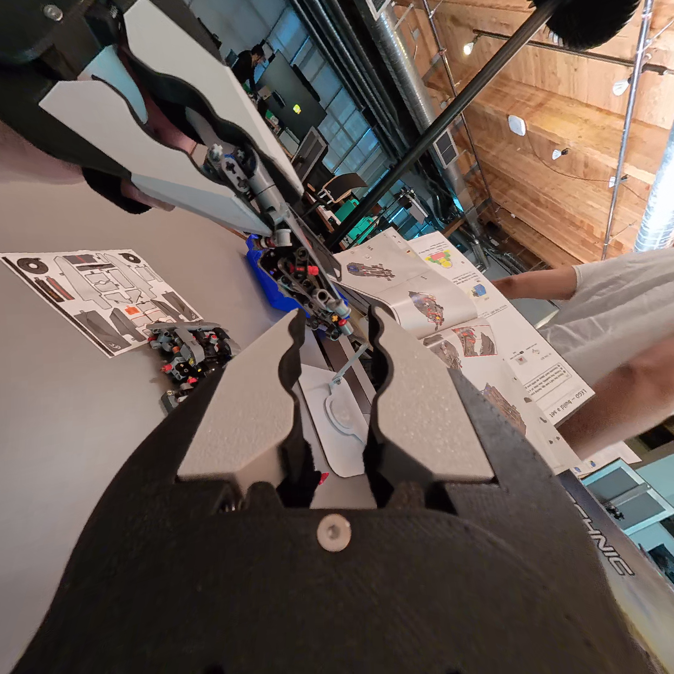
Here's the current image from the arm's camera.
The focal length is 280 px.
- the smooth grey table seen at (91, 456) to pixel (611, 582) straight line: 23.8 in.
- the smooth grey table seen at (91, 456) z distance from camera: 9.4 in.
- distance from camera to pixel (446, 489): 2.4 in.
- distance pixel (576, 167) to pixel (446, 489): 221.3 in.
